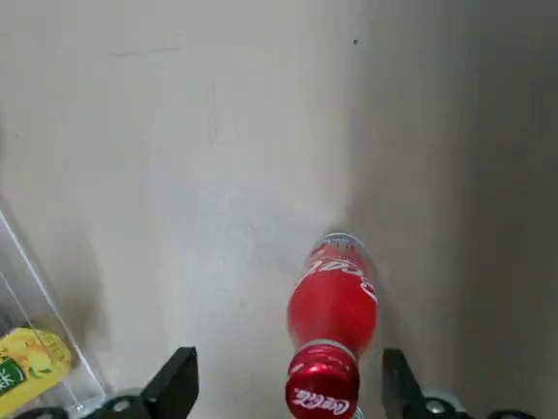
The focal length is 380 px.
1. How far is the cap from my fingertips?
2.3 centimetres.
2. From the tips of the fingers, how far is it to the slim red bottle seen at column 332, row 305?
3.6 centimetres.
